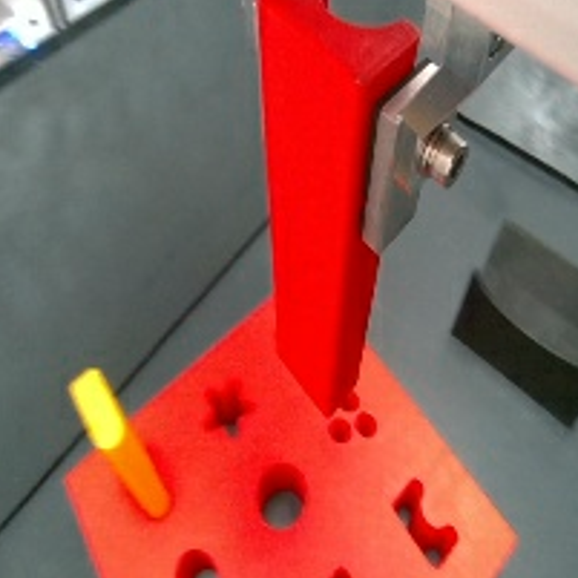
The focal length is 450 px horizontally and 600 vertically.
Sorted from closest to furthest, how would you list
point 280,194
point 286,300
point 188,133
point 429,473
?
point 280,194
point 286,300
point 429,473
point 188,133

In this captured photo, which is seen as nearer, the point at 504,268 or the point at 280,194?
the point at 280,194

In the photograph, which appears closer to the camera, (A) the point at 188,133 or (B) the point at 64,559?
(B) the point at 64,559

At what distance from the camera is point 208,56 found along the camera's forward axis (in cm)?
45.4

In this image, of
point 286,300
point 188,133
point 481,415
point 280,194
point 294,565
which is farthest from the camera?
point 188,133

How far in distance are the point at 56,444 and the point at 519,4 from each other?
416 mm

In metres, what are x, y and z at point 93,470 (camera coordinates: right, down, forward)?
(-0.143, 0.100, 0.338)

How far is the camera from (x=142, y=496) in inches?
11.51

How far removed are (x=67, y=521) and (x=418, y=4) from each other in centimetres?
59.4

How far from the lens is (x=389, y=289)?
46.1cm

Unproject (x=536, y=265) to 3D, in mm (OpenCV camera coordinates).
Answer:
(248, -17, 441)

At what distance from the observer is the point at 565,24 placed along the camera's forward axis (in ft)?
0.208

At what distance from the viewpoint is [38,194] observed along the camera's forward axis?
37.5 cm

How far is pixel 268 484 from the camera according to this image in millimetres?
351

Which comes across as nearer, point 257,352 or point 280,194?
point 280,194

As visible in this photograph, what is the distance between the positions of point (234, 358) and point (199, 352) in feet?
0.237

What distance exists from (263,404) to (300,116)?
0.248 metres

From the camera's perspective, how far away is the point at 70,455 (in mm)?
395

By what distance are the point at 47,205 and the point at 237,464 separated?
0.740ft

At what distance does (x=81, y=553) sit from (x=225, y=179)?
0.280 meters

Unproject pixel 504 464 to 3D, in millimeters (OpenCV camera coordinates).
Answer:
(184, 112, 380)

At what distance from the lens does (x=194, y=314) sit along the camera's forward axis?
1.490 ft

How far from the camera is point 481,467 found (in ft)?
1.247
